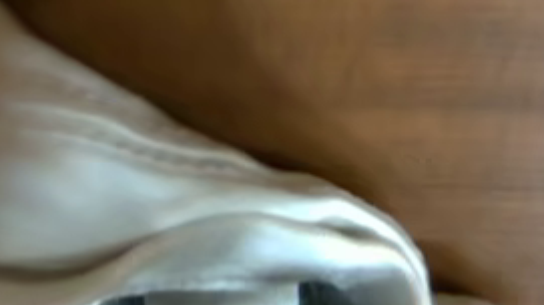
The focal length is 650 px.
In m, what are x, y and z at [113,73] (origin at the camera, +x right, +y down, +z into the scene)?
(-0.022, -0.011, 0.088)

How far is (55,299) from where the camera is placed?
0.093 m

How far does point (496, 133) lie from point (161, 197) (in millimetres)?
46

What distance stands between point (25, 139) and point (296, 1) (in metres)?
0.041

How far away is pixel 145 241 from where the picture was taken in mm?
93

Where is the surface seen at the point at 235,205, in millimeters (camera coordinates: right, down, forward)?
(-5, 7, 91)

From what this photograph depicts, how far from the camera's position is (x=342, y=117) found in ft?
0.290

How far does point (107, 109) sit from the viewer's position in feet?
0.286

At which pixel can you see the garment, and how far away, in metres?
(5, 213), 0.091 metres

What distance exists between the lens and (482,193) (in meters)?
0.093

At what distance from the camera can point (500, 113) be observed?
0.086 m

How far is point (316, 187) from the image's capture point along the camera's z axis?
0.299 ft

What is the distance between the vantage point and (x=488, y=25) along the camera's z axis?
80 mm
